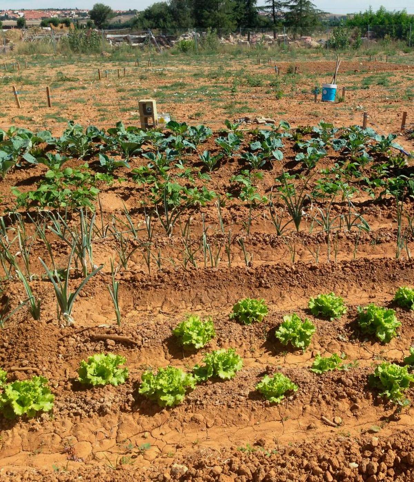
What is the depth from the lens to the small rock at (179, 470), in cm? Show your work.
Edge pixels: (170, 470), (188, 470)
Actual size across the line of sight ≈ 10.9 cm
Apparent size = 188 - 170 = 18 px
Focal length ≈ 490 px
Distance = focal length × actual size / apparent size = 490 × 10.9 / 18 = 296.7 cm
